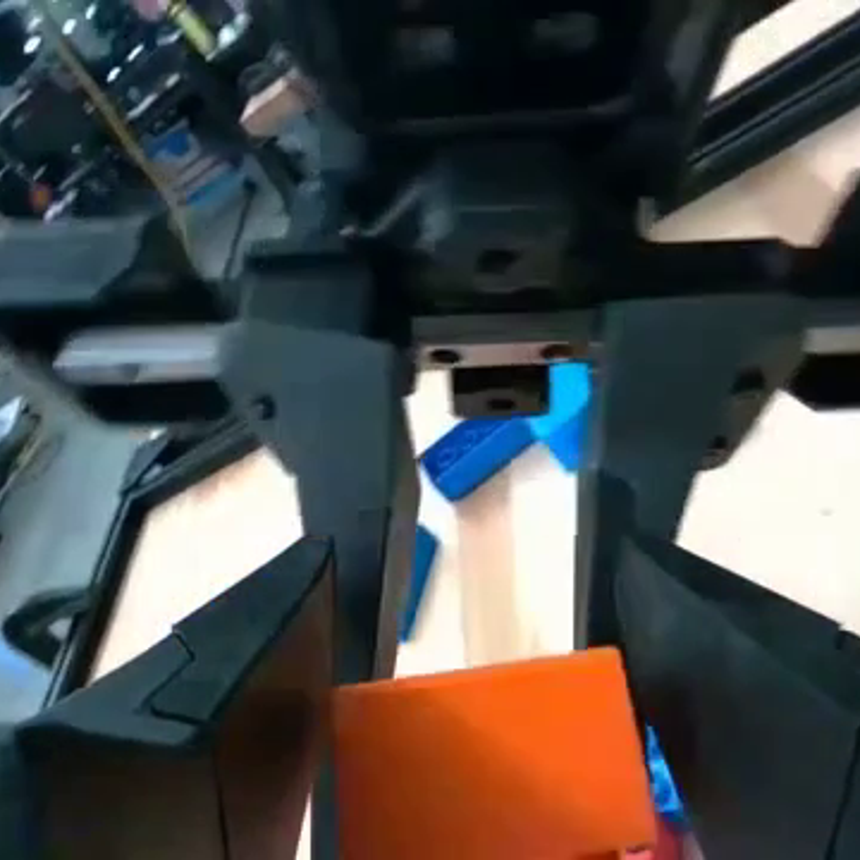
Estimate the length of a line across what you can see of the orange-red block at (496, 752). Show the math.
Real size ≈ 3.6 cm
Endpoints: (335, 752), (641, 752)
Size in the image = 641 − 335 = 306 px
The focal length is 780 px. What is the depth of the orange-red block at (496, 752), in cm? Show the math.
Distance = focal length × real size / size in the image = 780 × 3.6 / 306 = 9.2 cm
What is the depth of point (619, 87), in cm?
11.4
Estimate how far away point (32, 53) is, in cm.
385.8
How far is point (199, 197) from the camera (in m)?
4.242
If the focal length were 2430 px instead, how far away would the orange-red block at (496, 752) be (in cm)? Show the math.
Distance = focal length × real size / size in the image = 2430 × 3.6 / 306 = 28.6 cm
